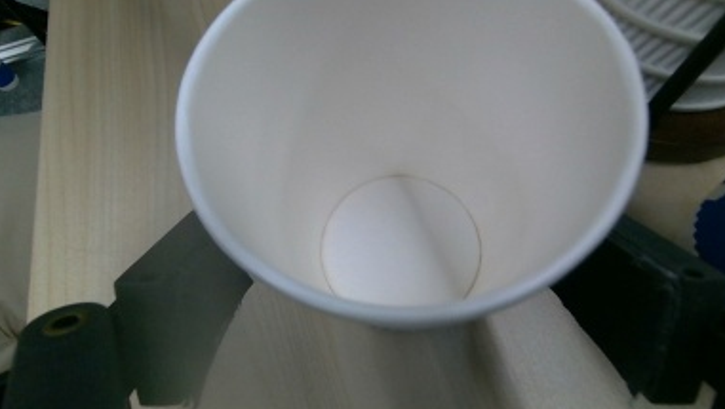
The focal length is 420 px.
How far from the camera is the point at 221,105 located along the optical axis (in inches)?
3.00

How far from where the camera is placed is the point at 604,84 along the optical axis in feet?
0.223

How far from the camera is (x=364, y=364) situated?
13.8cm

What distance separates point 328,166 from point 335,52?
4.0cm

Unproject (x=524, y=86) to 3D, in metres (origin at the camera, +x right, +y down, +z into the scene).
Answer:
(0.033, -0.024, 0.085)

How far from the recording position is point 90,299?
0.501 feet

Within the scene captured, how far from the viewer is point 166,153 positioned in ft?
0.588

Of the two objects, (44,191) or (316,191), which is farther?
(44,191)

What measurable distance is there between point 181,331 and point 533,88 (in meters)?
0.080

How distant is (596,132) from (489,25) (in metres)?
0.030

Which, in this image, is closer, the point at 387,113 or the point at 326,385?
the point at 387,113

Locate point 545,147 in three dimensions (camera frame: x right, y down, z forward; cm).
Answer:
(3.8, -1.2, 8.5)

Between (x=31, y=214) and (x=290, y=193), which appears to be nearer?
(x=290, y=193)

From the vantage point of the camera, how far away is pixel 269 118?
8.9cm

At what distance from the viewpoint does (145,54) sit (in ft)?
0.681

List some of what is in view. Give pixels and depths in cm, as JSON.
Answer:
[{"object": "cup", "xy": [406, 139], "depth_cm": 12.8}]

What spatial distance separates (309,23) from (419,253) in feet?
0.259

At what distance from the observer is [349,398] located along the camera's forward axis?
134 mm
